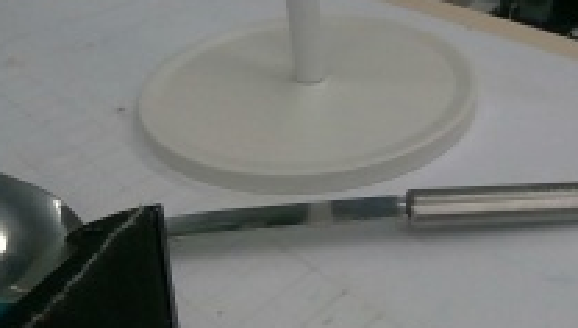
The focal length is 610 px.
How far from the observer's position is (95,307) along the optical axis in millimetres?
76

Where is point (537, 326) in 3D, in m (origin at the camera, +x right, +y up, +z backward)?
(0.097, -0.064, -0.222)

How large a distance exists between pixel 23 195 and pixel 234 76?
0.152 meters

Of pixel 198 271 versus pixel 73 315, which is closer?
pixel 73 315

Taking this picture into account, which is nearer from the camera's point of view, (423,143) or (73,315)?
(73,315)

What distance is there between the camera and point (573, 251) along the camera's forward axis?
0.253 meters

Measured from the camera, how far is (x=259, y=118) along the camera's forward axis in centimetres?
35.4

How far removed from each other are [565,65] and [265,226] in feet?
0.830

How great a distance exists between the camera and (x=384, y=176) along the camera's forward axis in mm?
309

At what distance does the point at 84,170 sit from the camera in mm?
347

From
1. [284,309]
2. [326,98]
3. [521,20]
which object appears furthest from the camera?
[521,20]

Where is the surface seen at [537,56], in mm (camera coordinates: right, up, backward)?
(176, 76, -412)

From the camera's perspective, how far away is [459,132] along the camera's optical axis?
332 millimetres

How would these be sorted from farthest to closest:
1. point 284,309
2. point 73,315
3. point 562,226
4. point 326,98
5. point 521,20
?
point 521,20, point 326,98, point 562,226, point 284,309, point 73,315

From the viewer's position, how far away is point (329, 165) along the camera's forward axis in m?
0.307

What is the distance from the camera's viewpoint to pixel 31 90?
1.430 ft

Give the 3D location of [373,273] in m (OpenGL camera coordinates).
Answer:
(0.037, -0.048, -0.256)

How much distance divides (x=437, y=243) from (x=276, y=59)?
0.643ft

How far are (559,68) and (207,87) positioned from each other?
0.766 feet

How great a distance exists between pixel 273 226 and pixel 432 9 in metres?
0.299

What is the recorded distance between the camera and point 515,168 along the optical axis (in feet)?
1.011

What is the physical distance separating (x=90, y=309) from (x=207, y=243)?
0.698 feet

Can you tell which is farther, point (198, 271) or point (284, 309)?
point (198, 271)
